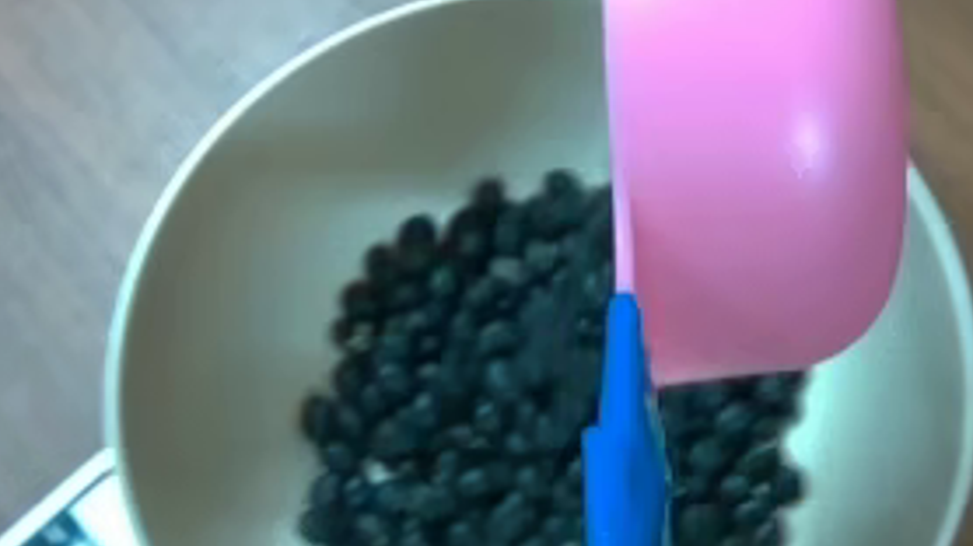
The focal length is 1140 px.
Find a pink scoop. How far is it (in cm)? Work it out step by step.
Location: (754, 68)
Opposite edges: (612, 113), (905, 100)
Size in pixels = √((905 − 612)² + (113 − 100)²) = 293 px
True size ≈ 3.3 cm
Distance = focal length × true size / size in pixels = 1140 × 3.3 / 293 = 12.8 cm
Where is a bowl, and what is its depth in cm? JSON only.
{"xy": [442, 99], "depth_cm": 26.7}
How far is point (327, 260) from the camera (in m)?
0.27
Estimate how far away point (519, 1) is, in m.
0.25
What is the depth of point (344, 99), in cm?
25.2
